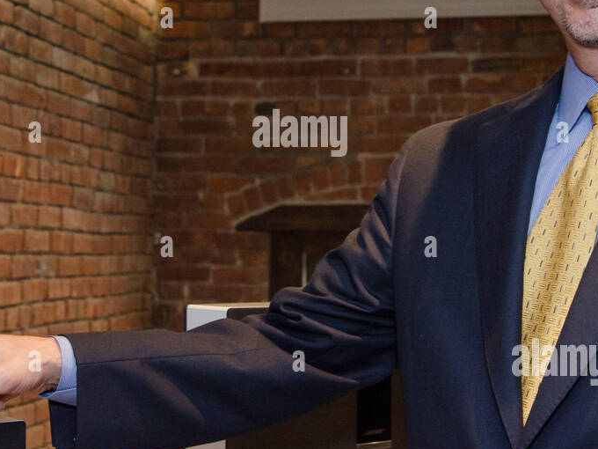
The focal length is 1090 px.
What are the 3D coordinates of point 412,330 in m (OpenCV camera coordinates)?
(0.14, 0.13, 1.31)

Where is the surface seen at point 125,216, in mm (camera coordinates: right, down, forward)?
(-823, -40, 5180)

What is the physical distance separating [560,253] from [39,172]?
331 cm

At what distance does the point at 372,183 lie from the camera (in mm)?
5274

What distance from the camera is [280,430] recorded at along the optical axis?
6.63 ft

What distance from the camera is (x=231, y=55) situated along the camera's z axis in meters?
5.42

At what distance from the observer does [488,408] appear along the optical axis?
1.21 m

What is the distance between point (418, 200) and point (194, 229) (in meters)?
4.14

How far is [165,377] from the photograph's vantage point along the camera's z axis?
4.14 feet

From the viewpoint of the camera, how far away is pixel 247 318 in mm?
1411

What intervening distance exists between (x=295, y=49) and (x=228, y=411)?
420cm

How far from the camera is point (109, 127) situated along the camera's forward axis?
4978 mm

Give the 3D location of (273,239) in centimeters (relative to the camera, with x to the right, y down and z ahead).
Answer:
(-12, 8, 540)

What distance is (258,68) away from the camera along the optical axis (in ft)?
17.6

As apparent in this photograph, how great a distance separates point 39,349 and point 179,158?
434 cm

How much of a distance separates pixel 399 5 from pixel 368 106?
1.67ft

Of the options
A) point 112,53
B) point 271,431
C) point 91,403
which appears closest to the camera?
point 91,403

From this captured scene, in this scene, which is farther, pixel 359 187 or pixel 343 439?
pixel 359 187

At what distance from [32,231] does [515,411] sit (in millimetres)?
3290

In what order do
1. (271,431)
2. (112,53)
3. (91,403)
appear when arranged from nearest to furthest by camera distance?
1. (91,403)
2. (271,431)
3. (112,53)

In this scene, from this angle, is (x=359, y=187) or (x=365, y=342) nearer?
(x=365, y=342)

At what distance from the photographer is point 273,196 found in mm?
5374

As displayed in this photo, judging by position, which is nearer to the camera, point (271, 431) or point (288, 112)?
point (271, 431)
